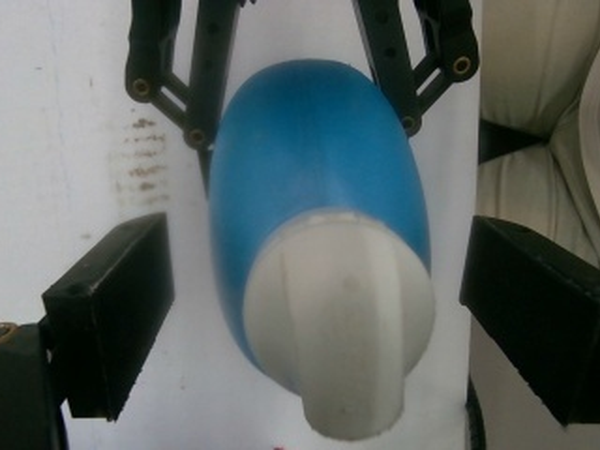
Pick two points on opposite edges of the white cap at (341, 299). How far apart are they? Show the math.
Real size: about 3.3 cm
Opposite edges: (303, 403), (372, 220)
Apparent size = sqrt((372 - 303)^2 + (403 - 220)^2) = 196 px
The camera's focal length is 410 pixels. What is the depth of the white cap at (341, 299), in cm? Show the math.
Distance from the camera = focal length * real size / apparent size = 410 * 3.3 / 196 = 6.9 cm
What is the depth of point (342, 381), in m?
0.065
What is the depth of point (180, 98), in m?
0.134
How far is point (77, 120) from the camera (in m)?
0.293
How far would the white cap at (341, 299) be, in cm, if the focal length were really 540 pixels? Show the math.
Distance from the camera = focal length * real size / apparent size = 540 * 3.3 / 196 = 9.1 cm
